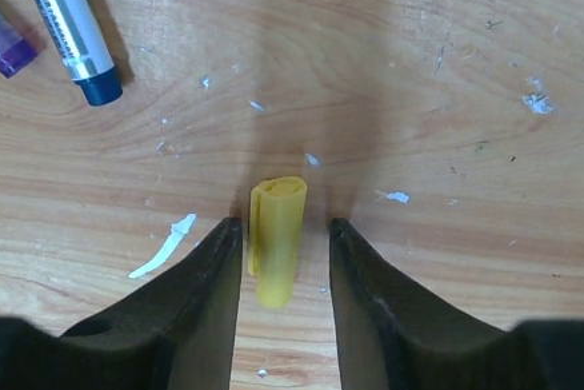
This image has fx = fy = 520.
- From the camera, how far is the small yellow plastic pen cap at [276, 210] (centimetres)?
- 13.8 cm.
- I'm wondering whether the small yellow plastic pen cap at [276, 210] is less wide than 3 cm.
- Yes.
